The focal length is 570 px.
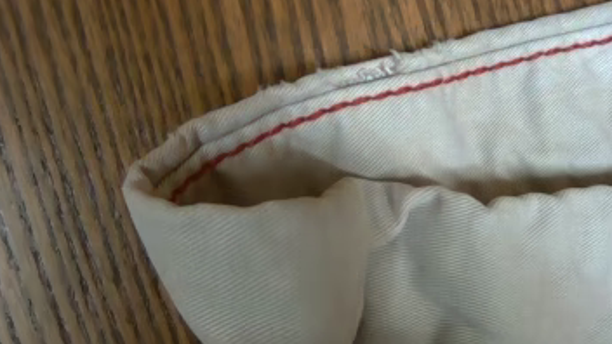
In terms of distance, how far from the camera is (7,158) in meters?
0.091

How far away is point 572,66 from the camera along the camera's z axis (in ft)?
0.345

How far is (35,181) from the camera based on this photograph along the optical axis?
91 millimetres

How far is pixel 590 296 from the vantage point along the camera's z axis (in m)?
0.106

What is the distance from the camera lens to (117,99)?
0.304 ft

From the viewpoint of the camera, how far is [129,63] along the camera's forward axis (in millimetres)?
93

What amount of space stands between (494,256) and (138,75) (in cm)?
6.9

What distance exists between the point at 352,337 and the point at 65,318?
48 mm

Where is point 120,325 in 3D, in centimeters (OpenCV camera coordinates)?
(-3.1, 2.6, 9.4)

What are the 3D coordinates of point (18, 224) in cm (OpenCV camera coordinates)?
(-4.7, 0.9, 9.1)

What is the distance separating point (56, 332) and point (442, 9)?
3.39 inches

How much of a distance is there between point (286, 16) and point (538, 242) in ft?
0.199

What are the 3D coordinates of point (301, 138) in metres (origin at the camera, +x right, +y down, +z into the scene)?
(-0.001, -0.006, 0.096)

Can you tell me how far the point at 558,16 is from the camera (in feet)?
0.340

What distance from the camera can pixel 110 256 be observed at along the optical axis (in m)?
0.093

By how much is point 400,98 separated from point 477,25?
20 mm

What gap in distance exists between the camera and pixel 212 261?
0.278 feet

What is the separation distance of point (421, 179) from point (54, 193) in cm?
6.2
